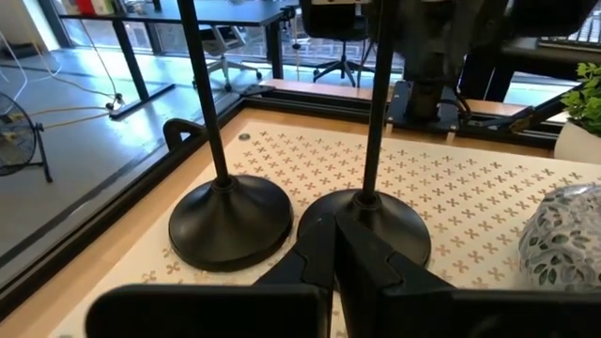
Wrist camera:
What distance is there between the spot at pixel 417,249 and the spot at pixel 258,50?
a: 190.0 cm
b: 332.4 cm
b: 332.4 cm
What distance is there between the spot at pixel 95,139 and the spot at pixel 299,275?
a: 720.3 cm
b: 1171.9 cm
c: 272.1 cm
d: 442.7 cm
c: 272.1 cm
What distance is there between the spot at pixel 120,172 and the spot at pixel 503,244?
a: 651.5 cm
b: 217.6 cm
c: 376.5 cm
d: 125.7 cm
b: 217.6 cm
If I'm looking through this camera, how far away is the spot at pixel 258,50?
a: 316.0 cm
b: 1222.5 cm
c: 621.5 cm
a: 316.0 cm
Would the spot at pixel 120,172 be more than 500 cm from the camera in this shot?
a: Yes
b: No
b: No
